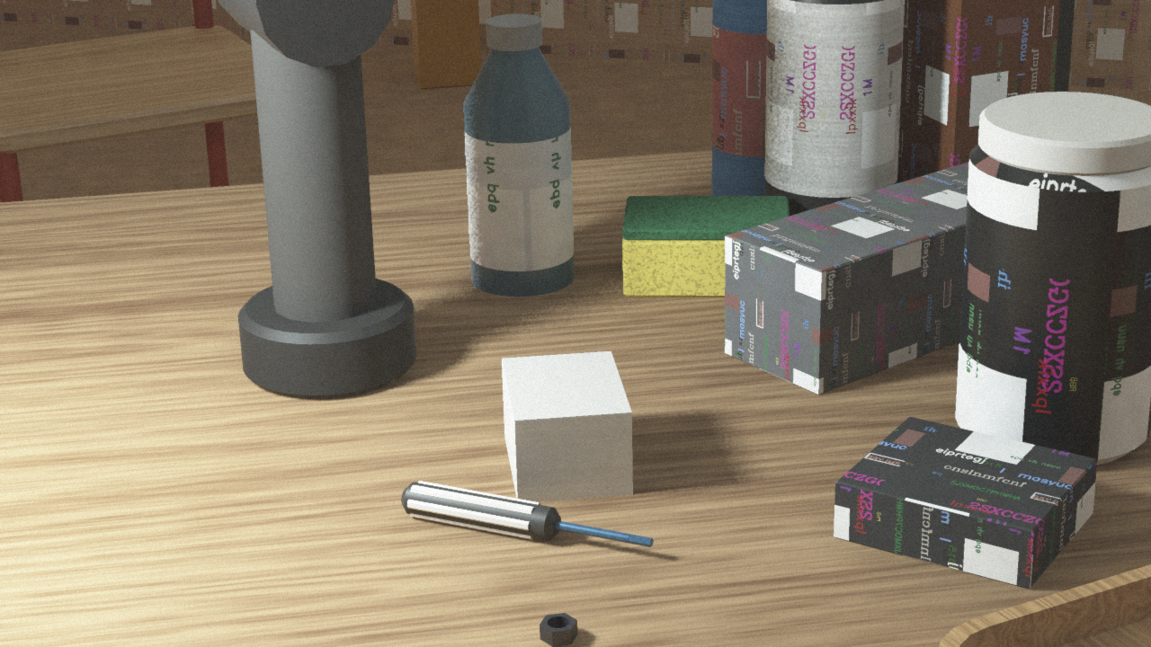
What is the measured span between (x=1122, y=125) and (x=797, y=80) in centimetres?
27.7

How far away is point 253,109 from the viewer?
2.628m

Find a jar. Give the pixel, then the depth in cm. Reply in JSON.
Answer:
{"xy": [1058, 275], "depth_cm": 85.5}

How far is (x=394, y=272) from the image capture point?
114.2 cm

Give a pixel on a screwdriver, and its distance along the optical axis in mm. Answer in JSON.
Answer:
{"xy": [497, 514], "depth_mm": 842}

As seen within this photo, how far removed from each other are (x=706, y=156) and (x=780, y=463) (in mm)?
459

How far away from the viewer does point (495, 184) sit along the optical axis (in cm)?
108.1

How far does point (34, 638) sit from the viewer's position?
0.779 meters

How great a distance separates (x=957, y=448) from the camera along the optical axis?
2.803 feet

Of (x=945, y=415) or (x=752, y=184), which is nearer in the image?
(x=945, y=415)

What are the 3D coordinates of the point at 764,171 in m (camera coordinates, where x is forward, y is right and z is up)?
(1.199, 0.113, 0.091)

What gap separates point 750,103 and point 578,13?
11.125 ft

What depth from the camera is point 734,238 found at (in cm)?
99.4

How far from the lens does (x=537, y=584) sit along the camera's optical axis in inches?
31.85

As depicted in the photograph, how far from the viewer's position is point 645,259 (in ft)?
3.568

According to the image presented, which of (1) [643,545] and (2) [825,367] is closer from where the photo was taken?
(1) [643,545]

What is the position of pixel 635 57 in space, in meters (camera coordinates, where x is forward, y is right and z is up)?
(4.523, 0.135, 0.601)

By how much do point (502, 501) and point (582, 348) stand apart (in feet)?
0.666
